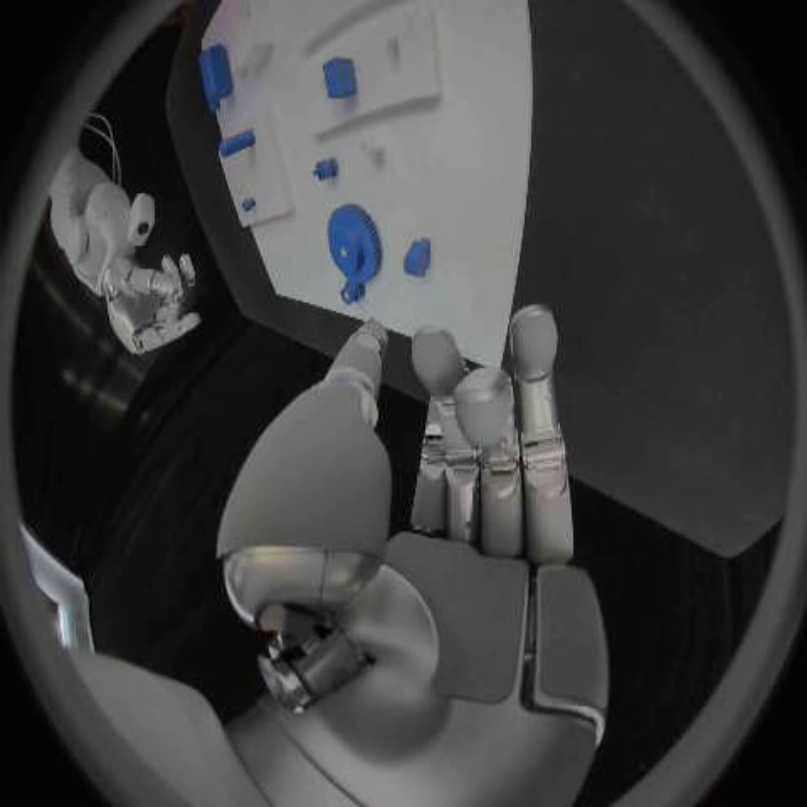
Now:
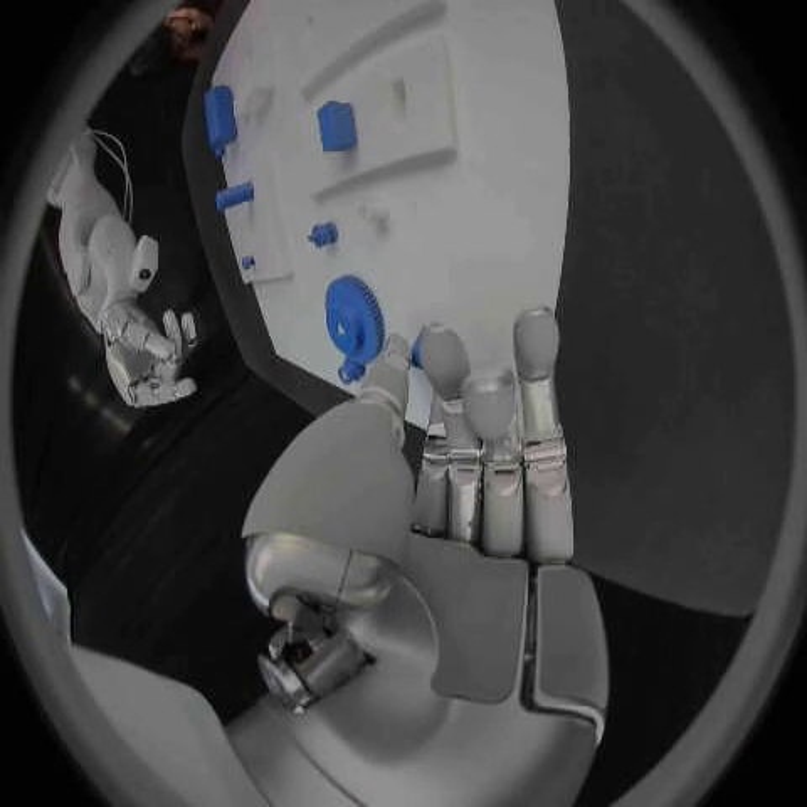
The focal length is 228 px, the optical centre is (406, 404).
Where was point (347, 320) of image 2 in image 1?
[348, 243]
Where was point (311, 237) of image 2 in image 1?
[314, 172]
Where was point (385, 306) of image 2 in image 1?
[383, 228]
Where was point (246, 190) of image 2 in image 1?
[246, 138]
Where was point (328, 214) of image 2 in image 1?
[330, 151]
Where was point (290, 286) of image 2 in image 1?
[291, 221]
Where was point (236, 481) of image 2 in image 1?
[236, 431]
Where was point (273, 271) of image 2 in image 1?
[274, 208]
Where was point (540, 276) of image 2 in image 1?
[513, 196]
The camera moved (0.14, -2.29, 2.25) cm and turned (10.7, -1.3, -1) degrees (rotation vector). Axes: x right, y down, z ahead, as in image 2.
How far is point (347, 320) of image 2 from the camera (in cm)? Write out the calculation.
Match in image 1: (348, 243)
Lens distortion: too large to triangulate
Depth: about 14.7 cm
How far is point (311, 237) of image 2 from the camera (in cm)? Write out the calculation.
Match in image 1: (314, 172)
Lens distortion: too large to triangulate
Depth: about 12.6 cm
